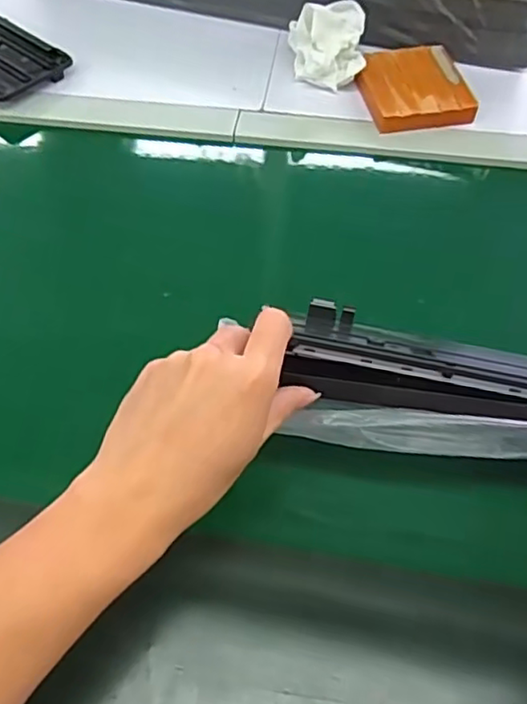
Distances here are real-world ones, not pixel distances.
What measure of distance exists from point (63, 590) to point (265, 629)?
13.5cm

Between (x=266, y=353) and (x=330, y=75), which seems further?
(x=330, y=75)

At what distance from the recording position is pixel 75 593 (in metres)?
0.292

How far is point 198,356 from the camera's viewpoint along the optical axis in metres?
0.320

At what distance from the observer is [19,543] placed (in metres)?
0.291

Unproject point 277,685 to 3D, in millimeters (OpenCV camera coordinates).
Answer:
(7, 188, 355)

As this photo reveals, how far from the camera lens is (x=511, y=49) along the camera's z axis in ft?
2.273

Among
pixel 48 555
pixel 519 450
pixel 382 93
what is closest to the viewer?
pixel 48 555

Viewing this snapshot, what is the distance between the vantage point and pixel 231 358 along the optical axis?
32.2 cm

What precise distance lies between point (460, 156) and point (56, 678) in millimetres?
586

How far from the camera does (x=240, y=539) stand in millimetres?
396

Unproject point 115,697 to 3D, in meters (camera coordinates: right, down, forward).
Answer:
(-0.084, 0.194, 0.348)

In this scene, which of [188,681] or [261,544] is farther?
[261,544]

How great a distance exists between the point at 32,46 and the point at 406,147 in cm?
42.1

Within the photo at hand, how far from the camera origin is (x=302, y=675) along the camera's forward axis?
35.8cm

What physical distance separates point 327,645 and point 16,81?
2.036ft

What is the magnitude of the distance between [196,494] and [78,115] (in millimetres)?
485

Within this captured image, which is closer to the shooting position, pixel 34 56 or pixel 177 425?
pixel 177 425

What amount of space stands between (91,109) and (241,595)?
52.1cm

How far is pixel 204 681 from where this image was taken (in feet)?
1.169

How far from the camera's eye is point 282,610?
0.376m

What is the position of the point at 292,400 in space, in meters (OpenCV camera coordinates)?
(0.016, 0.029, 0.385)

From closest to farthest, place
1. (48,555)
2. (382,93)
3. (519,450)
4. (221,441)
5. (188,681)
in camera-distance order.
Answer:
(48,555), (221,441), (188,681), (519,450), (382,93)
